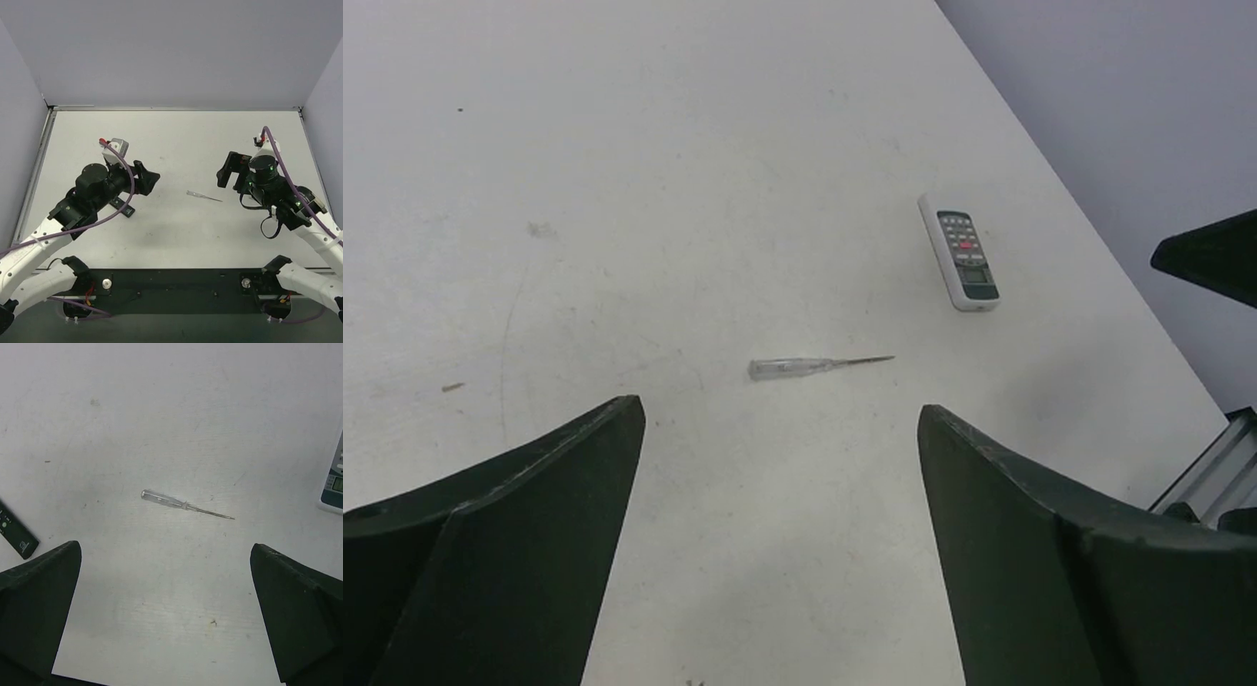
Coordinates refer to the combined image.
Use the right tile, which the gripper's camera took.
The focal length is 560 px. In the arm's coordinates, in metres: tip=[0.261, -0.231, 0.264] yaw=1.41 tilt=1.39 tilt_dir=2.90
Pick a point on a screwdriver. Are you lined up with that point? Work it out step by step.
Screwdriver: pixel (815, 368)
Going straight down, the gripper lands at: (632, 545)
Gap right in the image ≈ 0.122 m
Gap up in the image ≈ 0.146 m
Image right, in the arm's axes = (cos(yaw), sin(yaw)) = (cos(1.41), sin(1.41)) = (0.160, 0.987)
Image up, in the arm's axes = (-sin(yaw), cos(yaw)) = (-0.987, 0.160)
Move = gap right × image right + gap up × image up = 0.122 × (0.160, 0.987) + 0.146 × (-0.987, 0.160) = (-0.125, 0.144) m
Goal = tip + move = (0.261, -0.231) + (-0.125, 0.144) = (0.136, -0.087) m
Distance to move = √((-0.125)² + 0.144²) = 0.191 m
Lined up (within 0.02 m)? 0.191 ≥ 0.02, so no
